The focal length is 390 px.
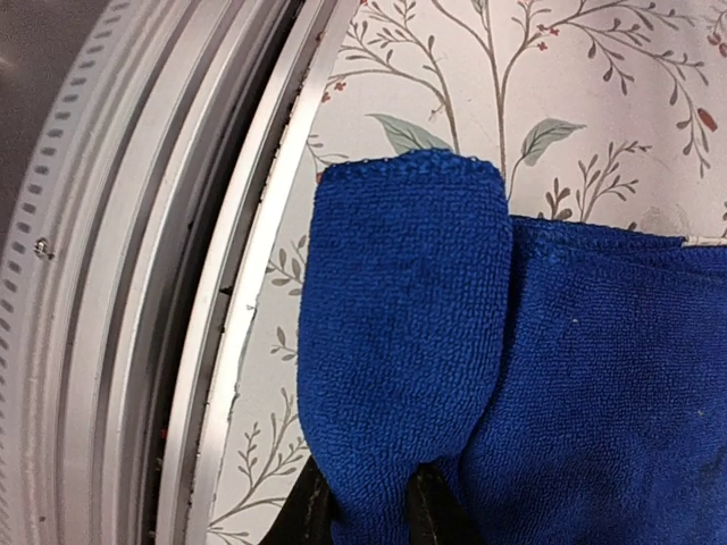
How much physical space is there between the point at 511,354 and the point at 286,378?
7.0 centimetres

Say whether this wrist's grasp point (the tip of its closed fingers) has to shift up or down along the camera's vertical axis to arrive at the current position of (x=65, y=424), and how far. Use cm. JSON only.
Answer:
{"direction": "down", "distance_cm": 2.1}

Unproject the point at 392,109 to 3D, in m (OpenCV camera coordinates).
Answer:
(0.009, -0.056, 0.127)

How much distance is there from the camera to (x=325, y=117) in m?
0.131

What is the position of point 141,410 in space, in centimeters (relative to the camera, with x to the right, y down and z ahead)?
(-9.7, 6.1, 14.1)

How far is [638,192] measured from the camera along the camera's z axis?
10.8cm

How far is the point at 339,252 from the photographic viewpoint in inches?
3.07

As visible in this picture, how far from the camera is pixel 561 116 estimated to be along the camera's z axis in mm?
117

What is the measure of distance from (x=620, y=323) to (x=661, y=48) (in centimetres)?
12.4

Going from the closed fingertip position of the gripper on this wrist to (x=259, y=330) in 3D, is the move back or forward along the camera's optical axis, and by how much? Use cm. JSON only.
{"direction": "forward", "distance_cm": 3.1}

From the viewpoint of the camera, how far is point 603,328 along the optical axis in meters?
0.092

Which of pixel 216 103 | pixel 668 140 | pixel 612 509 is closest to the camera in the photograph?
pixel 612 509

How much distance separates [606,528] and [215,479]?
0.133 metres

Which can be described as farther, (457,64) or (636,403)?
(457,64)

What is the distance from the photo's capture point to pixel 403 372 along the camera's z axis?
2.87 inches

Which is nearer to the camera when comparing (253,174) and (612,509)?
(612,509)

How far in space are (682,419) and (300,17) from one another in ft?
0.697

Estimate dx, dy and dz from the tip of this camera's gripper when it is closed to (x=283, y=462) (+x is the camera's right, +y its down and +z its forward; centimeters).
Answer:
(-2.9, 1.3, 2.4)

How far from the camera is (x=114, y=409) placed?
0.431ft

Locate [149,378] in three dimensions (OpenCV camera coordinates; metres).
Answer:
(-0.092, 0.047, 0.143)

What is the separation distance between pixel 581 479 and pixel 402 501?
5.6 cm

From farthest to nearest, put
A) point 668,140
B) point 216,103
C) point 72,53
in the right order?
point 72,53 > point 216,103 > point 668,140

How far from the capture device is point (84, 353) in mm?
137

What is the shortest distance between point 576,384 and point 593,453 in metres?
0.021

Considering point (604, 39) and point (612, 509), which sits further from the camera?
point (604, 39)

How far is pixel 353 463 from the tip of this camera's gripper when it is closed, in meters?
0.028

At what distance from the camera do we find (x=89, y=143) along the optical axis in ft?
0.495
